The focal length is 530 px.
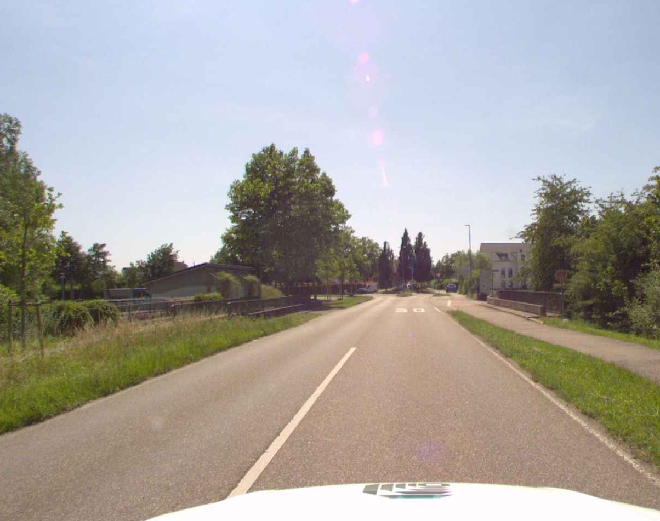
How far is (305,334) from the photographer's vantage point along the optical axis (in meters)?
16.9

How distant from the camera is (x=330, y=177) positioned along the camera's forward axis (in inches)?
1702

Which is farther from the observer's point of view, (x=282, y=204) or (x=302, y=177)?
(x=302, y=177)

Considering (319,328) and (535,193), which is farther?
(535,193)

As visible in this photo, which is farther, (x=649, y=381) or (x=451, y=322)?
(x=451, y=322)

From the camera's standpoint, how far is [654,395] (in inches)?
243

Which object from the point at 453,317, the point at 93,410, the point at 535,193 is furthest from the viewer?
the point at 535,193

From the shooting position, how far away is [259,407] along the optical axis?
6614mm

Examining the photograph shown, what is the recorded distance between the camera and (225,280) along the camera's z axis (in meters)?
49.4

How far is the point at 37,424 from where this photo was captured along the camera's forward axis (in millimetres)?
6676

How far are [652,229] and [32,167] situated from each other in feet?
123

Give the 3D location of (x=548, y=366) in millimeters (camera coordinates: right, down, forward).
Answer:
(3609, 1714, 8260)

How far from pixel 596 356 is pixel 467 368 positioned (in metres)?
3.01

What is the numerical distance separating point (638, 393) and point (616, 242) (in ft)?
45.5

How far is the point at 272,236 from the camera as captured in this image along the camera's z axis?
3925 cm

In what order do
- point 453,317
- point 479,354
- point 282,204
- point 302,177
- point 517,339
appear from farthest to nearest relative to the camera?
1. point 302,177
2. point 282,204
3. point 453,317
4. point 517,339
5. point 479,354

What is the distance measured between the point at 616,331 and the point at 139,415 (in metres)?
14.4

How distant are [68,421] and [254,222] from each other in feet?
119

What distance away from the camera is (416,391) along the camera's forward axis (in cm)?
712

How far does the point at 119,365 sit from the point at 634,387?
806 centimetres

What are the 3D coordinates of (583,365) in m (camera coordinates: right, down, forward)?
(4.33, 1.77, 8.48)

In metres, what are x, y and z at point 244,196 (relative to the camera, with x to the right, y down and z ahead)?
(-6.23, -4.76, 42.06)

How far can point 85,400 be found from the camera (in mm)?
7801
